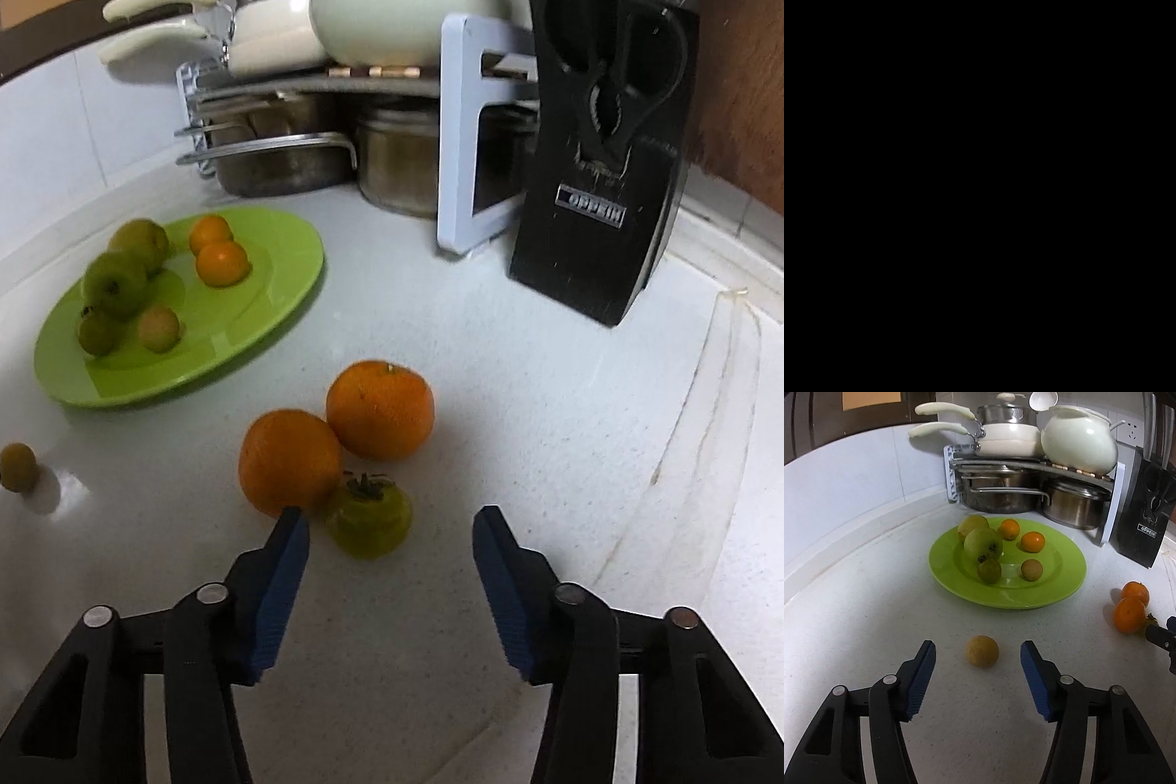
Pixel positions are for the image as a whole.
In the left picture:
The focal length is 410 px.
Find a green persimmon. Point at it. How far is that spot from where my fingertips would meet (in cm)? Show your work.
Where the fingertips would meet: at (394, 516), depth ≈ 12.9 cm
Green persimmon: at (369, 511), depth ≈ 12.9 cm
Forward = object depth - fingertip depth = 12.9 - 12.9 = 0.0 cm
Right of the fingertips ≈ -0.8 cm
Down from the fingertips ≈ -0.2 cm
Straight-line distance = √(forward² + right² + down²) = √(0.0² + (-0.8)² + (-0.2)²) = 0.8 cm
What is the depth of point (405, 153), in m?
0.276
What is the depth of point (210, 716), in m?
0.044
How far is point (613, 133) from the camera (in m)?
0.153
